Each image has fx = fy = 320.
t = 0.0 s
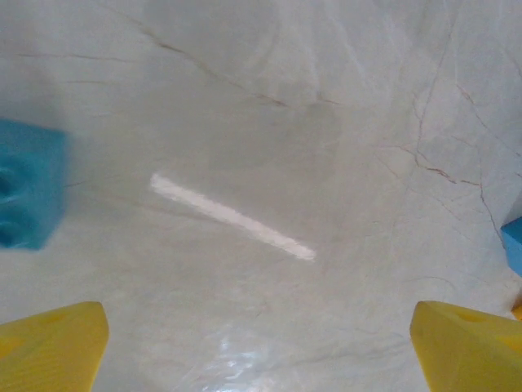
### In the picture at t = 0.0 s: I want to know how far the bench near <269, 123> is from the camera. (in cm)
Approx. 10.5 cm.

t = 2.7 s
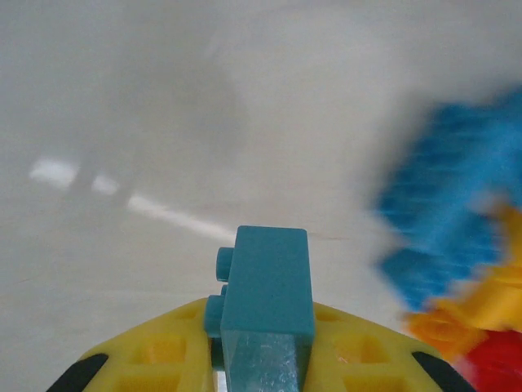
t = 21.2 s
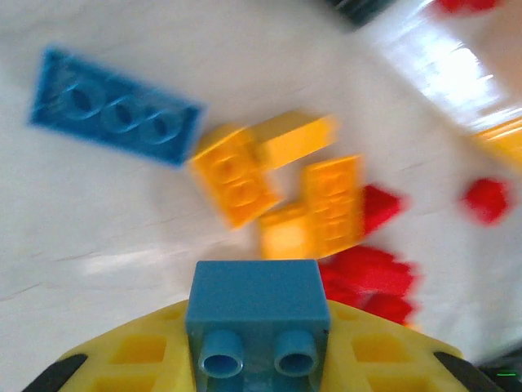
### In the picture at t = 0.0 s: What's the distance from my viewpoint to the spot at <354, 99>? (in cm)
Approx. 10.5 cm.

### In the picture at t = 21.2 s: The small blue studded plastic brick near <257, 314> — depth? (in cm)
Approx. 7.1 cm.

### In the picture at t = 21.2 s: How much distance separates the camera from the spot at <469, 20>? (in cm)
Approx. 21.4 cm.

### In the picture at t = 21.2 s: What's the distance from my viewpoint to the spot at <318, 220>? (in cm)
Approx. 19.9 cm.

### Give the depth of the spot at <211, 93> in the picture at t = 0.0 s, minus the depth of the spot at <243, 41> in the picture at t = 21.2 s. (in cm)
-6.6 cm.

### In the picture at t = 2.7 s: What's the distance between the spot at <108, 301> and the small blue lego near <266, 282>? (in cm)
Approx. 11.3 cm.

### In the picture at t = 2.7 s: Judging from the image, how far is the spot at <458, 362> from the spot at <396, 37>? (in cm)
Approx. 24.4 cm.

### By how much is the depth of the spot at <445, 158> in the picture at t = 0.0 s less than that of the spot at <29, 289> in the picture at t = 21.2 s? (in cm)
4.3 cm.

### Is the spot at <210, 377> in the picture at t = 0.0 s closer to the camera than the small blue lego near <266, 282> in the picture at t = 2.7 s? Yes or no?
No.

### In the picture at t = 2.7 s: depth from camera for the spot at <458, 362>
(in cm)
Approx. 24.3 cm.

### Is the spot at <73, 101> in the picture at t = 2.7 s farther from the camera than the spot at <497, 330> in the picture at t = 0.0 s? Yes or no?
Yes.

